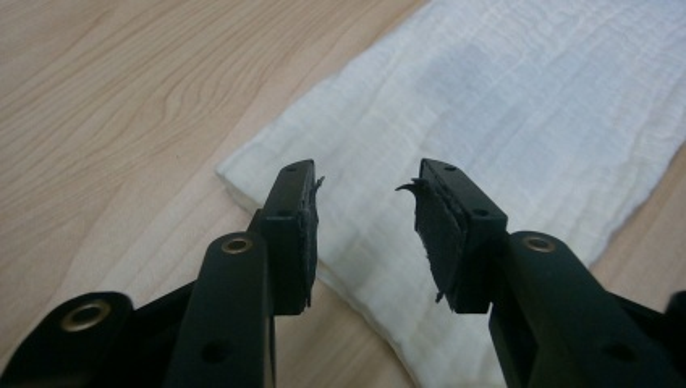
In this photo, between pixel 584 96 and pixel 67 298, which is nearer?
pixel 67 298

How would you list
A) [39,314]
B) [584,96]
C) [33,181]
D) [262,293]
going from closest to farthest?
[262,293]
[39,314]
[33,181]
[584,96]

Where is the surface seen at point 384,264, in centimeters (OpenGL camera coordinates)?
(1.7, -2.8, -14.3)

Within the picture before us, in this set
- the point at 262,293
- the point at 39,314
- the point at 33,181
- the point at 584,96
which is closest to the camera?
the point at 262,293

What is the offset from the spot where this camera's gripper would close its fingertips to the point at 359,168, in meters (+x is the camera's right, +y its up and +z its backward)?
(-0.002, 0.013, -0.048)

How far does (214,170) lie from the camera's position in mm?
156

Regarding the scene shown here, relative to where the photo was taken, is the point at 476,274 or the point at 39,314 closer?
the point at 476,274

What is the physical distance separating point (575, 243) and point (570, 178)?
0.031 m

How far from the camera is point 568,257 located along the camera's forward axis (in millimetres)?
69

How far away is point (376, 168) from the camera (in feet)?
0.523

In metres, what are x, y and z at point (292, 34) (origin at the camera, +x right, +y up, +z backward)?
(-0.028, 0.087, -0.190)

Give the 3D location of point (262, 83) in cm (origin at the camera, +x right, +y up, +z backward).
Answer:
(-4.0, 5.6, -17.6)

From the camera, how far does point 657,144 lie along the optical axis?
0.169 metres

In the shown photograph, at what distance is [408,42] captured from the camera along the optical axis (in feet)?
0.623

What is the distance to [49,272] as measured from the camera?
0.136 m

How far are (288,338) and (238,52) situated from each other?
0.469 ft

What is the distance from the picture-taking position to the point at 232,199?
15.1cm

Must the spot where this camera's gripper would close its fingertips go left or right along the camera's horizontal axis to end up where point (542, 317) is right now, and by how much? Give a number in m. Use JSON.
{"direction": "right", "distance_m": 0.023}

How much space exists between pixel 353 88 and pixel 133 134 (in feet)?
0.350

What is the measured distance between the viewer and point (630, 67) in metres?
0.189

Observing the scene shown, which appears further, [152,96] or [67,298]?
[152,96]

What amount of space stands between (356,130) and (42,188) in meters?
0.140

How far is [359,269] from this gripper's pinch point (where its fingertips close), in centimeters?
4.1

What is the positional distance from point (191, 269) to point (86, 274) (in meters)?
0.041

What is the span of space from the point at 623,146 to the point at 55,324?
0.716 ft

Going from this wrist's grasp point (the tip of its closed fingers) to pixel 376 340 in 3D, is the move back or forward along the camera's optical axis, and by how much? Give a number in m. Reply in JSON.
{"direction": "forward", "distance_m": 0.020}

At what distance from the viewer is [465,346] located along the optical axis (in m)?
0.131
